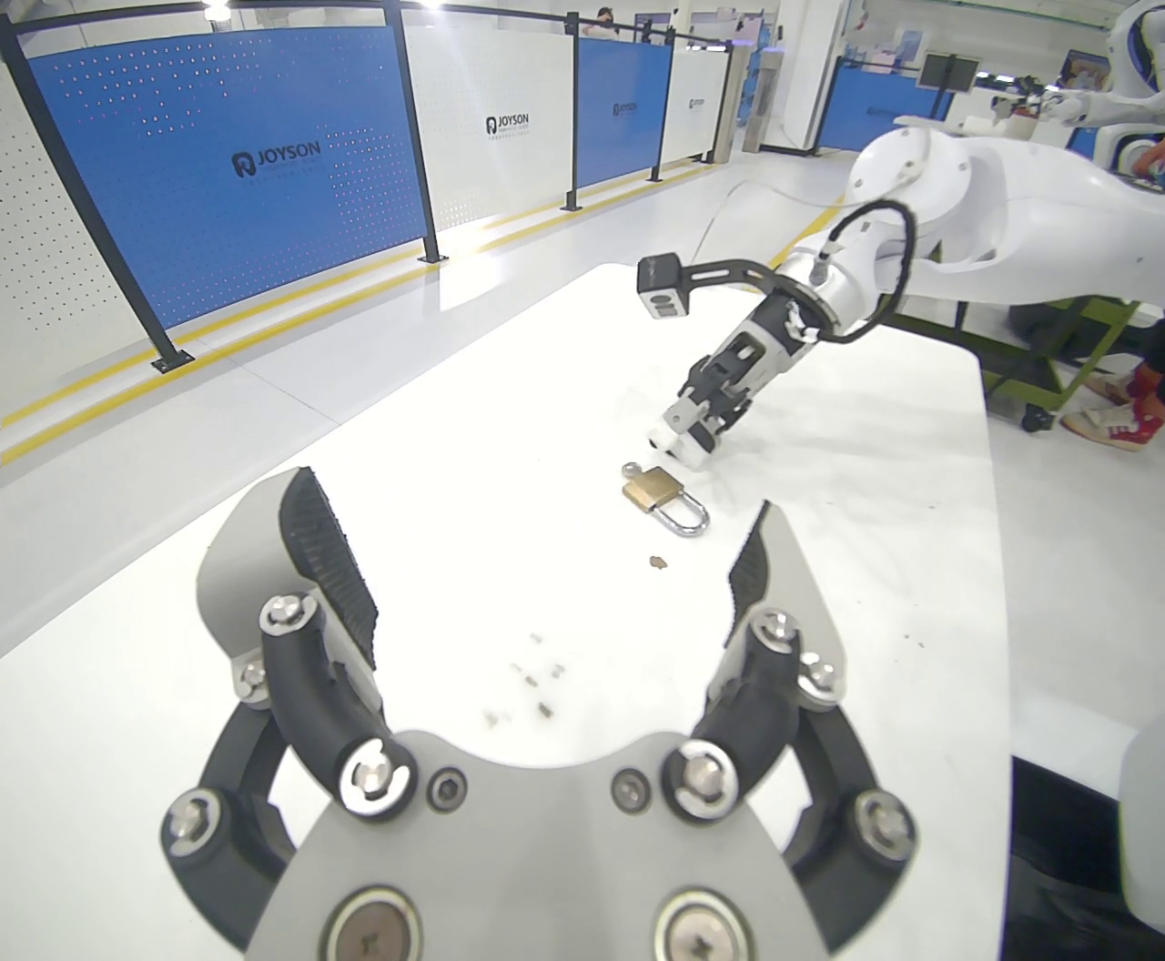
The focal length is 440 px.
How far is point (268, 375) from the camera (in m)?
1.655
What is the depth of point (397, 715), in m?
0.254
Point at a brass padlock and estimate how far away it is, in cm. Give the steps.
Pixel: (653, 489)
Edge pixels: (623, 467), (703, 530)
Apparent span = √((703 − 623)² + (530 − 467)²) = 102 px
True span ≈ 9.2 cm
Distance = focal length × true span / apparent span = 440 × 9.2 / 102 = 39.7 cm
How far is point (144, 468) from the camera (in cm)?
129.9
